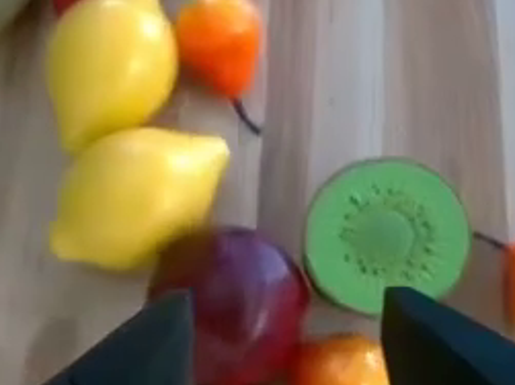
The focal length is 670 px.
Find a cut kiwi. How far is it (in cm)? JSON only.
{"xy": [388, 234], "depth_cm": 19.9}
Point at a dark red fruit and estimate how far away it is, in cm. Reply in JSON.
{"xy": [243, 277], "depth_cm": 18.7}
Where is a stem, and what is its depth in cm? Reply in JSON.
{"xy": [236, 105], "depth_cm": 24.4}
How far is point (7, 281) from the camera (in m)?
0.228
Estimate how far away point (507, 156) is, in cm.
23.9
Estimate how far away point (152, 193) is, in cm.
19.8
